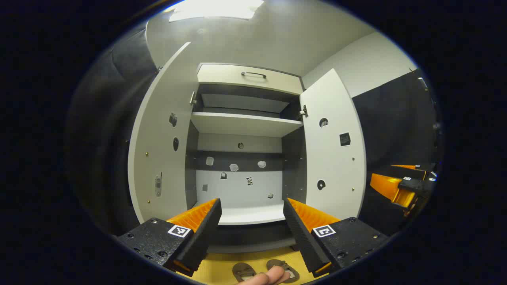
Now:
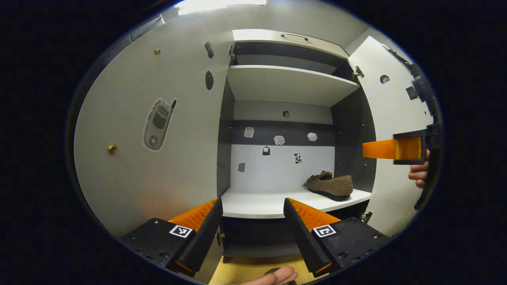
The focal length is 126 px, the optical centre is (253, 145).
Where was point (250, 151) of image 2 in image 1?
[211, 175]
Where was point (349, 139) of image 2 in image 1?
[292, 167]
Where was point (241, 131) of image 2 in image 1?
[203, 160]
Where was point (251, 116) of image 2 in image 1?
[212, 148]
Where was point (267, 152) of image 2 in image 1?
[225, 177]
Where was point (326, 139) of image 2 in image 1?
[275, 166]
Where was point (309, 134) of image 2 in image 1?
[259, 162]
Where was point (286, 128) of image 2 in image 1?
[240, 158]
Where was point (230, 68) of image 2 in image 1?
[193, 115]
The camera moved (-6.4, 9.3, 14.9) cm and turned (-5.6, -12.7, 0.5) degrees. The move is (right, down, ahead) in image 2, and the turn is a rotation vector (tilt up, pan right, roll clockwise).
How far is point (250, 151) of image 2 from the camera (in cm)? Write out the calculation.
Same point in image 1: (211, 175)
Lens distortion: too large to triangulate
Estimated depth ≈ 53.5 cm
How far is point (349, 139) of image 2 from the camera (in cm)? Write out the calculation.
Same point in image 1: (292, 167)
Lens distortion: too large to triangulate
Estimated depth ≈ 40.2 cm
